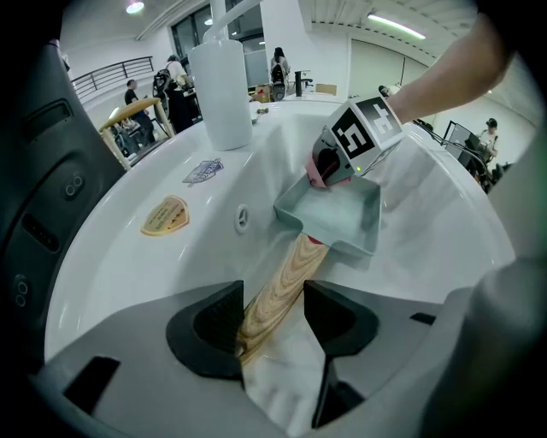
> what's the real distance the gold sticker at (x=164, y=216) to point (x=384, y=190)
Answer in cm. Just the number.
40
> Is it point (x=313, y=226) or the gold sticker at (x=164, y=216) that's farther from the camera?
point (x=313, y=226)
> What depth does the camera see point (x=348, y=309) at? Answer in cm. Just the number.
5
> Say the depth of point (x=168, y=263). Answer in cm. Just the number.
6
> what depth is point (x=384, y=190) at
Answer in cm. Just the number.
26
